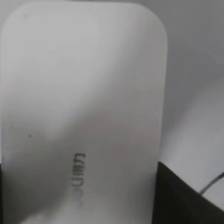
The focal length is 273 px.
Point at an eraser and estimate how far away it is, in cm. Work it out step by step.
Location: (81, 140)
Edge pixels: (1, 134), (159, 134)
Apparent size = 159 - 1 = 158 px
Real size ~ 6.1 cm
Distance from the camera = focal length * real size / apparent size = 273 * 6.1 / 158 = 10.5 cm
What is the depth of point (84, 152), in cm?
10.2
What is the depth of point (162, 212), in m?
0.099
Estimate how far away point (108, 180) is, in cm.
10.4
